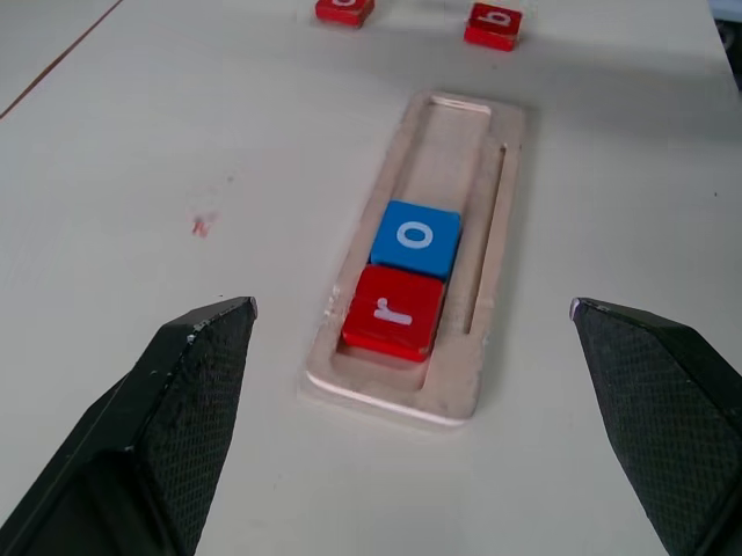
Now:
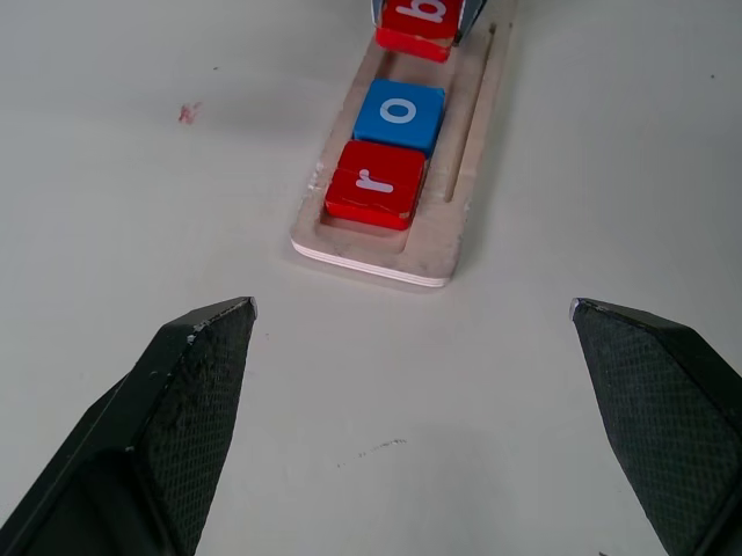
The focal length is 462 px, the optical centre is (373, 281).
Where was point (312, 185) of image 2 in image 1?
[328, 311]
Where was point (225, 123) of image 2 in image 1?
[239, 238]
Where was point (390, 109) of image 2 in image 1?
[407, 233]
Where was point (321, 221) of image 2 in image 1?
[337, 350]
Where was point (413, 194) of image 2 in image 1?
[432, 326]
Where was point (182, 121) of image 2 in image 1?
[195, 233]
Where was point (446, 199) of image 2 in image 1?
[465, 331]
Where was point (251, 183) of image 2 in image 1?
[264, 305]
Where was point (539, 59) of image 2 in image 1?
[549, 182]
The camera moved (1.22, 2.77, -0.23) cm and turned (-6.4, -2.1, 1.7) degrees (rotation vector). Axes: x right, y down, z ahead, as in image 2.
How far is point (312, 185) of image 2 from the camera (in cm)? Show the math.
Match in image 1: (328, 311)
Lens distortion: small
With the camera's turn undone = (328, 311) rotated by (6.4, 2.1, -1.7) degrees = (345, 260)
Parallax in y = 260 - 185 = 75 px
Pixels from centre = 260 - 281 = -21 px
Depth = (focal length × move down - pixels from centre × move ahead) / parallax = (462 × 2.77 - (-21) × (-0.23)) / 75 = (1279.74 - 4.83) / 75 = 1274.91 / 75 = 17.0 cm
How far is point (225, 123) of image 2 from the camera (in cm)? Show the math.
Match in image 1: (239, 238)
Lens distortion: small
With the camera's turn undone = (239, 238) rotated by (6.4, 2.1, -1.7) degrees = (253, 190)
Parallax in y = 190 - 123 = 67 px
Pixels from centre = 190 - 281 = -91 px
Depth = (focal length × move down - pixels from centre × move ahead) / parallax = (462 × 2.77 - (-91) × (-0.23)) / 67 = (1279.74 - 20.93) / 67 = 1258.81 / 67 = 18.8 cm
